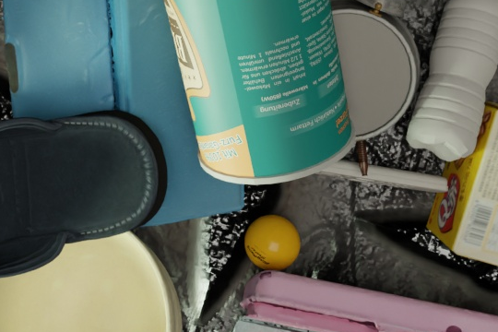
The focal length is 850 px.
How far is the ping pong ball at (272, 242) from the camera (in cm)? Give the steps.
Edges: (243, 242), (300, 242)
Actual size ≈ 4.1 cm
Apparent size = 300 − 243 = 57 px
Depth = focal length × actual size ÷ apparent size = 850 × 4.1 ÷ 57 = 61.1 cm
